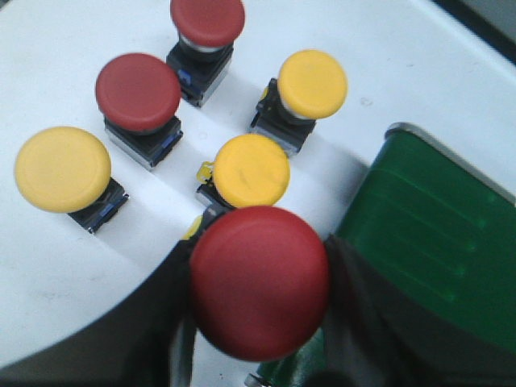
[request] Any idea how wide the red button at x=260, y=276 is (cm)?
[reply] 3.8 cm
[request] Compute the depth of the red button at x=260, y=276 in camera coordinates. Give it in cm.
[reply] 10.6 cm
